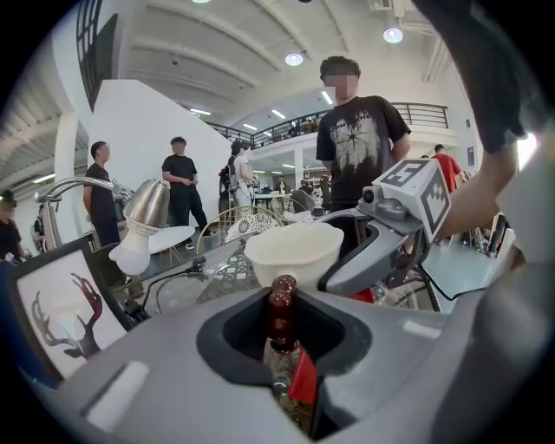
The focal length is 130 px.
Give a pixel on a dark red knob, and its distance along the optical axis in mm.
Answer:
[280, 303], 82 mm

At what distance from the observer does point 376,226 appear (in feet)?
0.384

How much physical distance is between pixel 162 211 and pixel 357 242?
0.264 metres

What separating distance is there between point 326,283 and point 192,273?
0.347m

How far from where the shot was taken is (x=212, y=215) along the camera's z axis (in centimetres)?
312.6

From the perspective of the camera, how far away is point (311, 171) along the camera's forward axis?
4861mm

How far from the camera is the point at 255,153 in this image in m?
5.494

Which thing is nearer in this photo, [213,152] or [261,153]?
[213,152]

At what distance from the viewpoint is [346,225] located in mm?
175

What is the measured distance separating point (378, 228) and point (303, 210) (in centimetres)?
174.3

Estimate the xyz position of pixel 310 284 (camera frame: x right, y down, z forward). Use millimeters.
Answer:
(24, 48, 94)

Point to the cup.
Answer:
(292, 251)

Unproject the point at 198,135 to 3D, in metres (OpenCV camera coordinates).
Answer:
(-1.958, -2.116, 2.499)

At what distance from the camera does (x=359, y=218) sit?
157 mm

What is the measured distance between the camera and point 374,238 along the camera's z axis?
0.103 metres

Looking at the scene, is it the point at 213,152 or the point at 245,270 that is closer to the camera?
the point at 245,270

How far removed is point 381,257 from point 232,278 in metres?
0.310

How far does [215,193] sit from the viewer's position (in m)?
3.150

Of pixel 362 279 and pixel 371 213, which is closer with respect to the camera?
pixel 362 279
